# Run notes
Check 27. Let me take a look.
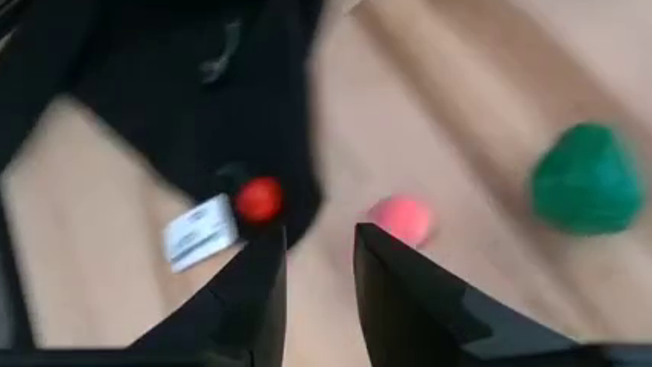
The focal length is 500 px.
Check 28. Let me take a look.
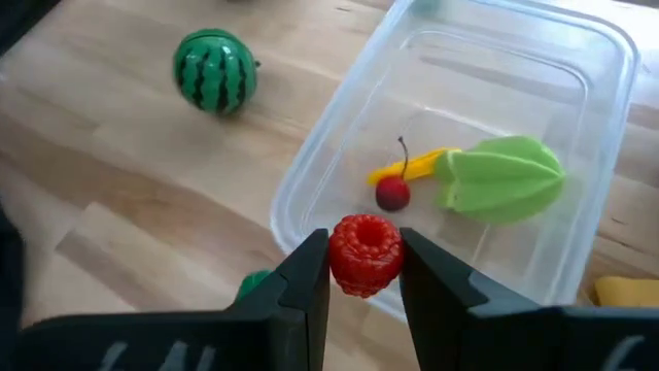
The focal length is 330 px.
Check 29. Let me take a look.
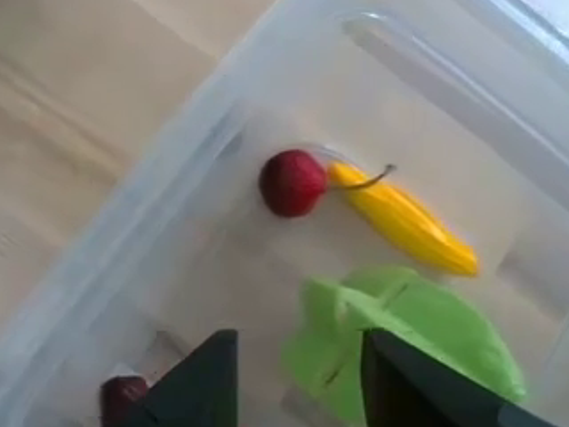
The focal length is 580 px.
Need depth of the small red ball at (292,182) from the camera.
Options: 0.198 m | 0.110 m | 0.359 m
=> 0.198 m
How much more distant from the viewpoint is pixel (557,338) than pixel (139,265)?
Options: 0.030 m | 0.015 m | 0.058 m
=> 0.030 m
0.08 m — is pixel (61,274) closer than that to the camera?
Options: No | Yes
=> No
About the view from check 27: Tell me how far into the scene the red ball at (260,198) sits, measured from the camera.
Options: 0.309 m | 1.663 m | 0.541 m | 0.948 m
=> 0.309 m
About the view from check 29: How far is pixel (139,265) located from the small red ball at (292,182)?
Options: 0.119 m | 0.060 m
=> 0.060 m
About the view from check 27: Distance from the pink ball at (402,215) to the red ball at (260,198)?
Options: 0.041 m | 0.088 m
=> 0.088 m
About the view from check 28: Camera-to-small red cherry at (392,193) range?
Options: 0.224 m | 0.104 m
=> 0.224 m
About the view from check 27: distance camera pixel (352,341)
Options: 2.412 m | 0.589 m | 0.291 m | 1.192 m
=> 0.291 m
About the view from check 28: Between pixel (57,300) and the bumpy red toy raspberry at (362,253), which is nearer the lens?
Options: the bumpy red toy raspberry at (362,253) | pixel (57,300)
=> the bumpy red toy raspberry at (362,253)
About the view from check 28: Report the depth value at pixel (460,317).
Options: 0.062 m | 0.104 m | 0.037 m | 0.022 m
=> 0.062 m
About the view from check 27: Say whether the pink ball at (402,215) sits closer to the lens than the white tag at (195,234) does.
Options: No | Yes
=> Yes
